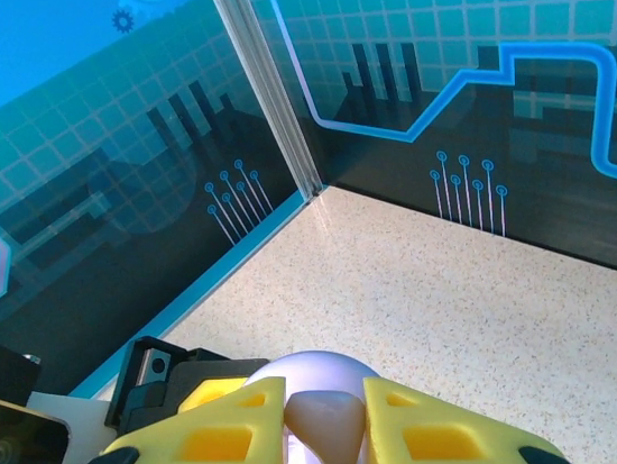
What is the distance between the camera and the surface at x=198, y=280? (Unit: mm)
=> The surface at x=198, y=280 sits about 849 millimeters away.
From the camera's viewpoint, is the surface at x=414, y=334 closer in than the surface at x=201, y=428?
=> No.
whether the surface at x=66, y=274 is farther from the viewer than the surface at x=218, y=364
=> Yes.
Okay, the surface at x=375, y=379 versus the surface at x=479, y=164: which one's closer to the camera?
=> The surface at x=375, y=379 is in front.
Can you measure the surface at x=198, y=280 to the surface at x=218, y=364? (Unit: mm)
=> About 726 millimeters, straight-line.
